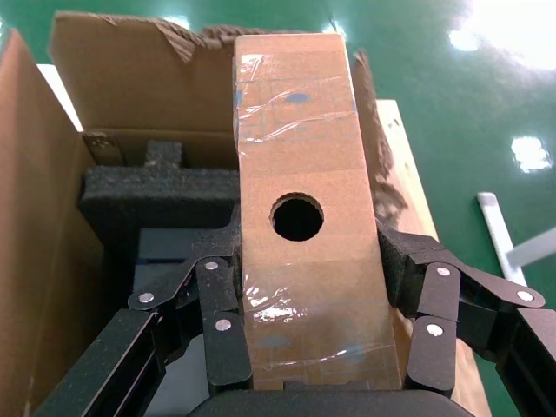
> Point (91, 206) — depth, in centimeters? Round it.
43 cm
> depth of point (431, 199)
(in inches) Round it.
56 in
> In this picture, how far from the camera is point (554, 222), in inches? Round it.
57 in
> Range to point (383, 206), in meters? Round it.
0.30 m
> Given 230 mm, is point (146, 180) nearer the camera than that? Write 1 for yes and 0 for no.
0
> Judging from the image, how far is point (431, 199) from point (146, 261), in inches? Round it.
47 in
